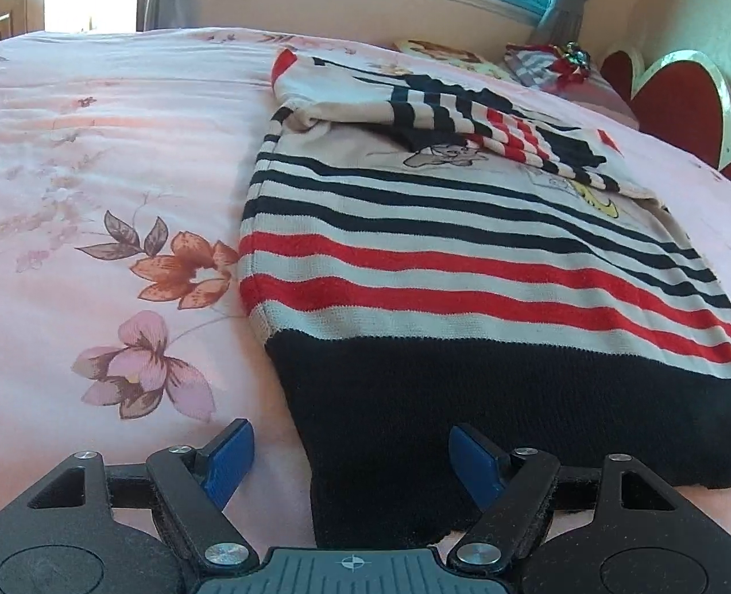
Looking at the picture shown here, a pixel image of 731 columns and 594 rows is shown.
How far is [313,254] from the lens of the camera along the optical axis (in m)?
0.208

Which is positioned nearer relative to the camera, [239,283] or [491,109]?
[239,283]

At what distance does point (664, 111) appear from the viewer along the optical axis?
1.399 meters

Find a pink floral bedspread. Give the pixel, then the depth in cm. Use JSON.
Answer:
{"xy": [37, 205], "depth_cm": 20.5}

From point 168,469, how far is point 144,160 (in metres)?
0.250

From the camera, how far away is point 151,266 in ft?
0.640

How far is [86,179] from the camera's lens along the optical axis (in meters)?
0.234

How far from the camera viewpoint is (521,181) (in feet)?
1.100

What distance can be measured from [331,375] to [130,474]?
0.091 metres

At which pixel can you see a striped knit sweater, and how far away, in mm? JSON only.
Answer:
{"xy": [468, 286], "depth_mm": 214}

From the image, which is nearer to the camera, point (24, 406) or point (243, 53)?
point (24, 406)

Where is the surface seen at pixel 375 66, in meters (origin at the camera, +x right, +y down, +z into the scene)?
(0.015, -0.312, 0.520)

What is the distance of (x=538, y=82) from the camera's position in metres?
1.440

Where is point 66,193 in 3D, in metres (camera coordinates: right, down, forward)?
(-0.189, -0.070, 0.219)

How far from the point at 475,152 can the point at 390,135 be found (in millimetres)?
79

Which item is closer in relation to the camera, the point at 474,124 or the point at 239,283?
the point at 239,283

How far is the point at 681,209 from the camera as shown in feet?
1.418

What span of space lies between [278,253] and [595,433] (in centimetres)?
16.9

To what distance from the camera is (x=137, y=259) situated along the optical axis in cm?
19.6
